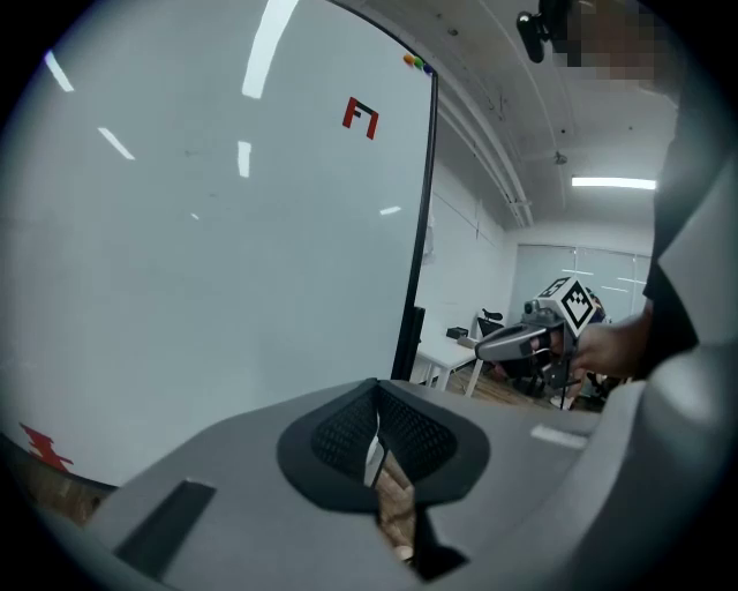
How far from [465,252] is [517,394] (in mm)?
2184

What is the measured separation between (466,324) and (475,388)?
35.49 inches

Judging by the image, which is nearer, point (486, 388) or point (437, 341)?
point (437, 341)

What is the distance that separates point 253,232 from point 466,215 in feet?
8.125

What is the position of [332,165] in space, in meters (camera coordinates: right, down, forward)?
(-0.043, -0.144, 0.167)

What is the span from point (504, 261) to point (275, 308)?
398.6cm

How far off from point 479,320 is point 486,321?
0.114m

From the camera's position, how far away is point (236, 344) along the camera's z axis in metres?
0.142

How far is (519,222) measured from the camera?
259.7 cm

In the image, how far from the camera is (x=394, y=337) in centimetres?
26.8

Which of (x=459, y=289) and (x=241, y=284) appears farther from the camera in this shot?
(x=459, y=289)

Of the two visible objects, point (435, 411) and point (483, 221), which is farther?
point (483, 221)

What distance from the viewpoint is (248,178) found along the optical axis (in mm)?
123

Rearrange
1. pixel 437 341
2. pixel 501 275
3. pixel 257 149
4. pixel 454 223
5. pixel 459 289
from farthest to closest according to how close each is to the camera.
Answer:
pixel 501 275
pixel 459 289
pixel 454 223
pixel 437 341
pixel 257 149

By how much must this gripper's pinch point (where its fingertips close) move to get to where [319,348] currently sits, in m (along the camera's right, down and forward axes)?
(-0.069, 0.010, 0.087)

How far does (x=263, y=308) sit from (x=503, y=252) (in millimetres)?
3949

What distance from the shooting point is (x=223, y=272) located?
0.128 m

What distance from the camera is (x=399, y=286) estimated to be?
0.839ft

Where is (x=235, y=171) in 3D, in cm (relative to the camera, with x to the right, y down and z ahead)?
(-12.4, -11.2, 11.5)

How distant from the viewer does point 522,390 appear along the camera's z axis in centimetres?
194.5

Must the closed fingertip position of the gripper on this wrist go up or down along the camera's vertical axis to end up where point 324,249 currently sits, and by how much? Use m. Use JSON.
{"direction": "up", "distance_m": 0.101}

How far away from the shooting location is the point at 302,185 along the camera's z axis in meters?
0.154

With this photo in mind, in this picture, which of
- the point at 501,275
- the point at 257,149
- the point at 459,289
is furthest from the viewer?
the point at 501,275

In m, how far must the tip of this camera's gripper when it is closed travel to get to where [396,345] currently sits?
0.169

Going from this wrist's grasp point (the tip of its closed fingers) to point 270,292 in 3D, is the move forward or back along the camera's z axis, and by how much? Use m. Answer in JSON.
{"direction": "forward", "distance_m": 0.046}

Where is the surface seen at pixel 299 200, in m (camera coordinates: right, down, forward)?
(-0.073, -0.095, 0.156)

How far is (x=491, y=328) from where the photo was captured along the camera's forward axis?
2.361 meters
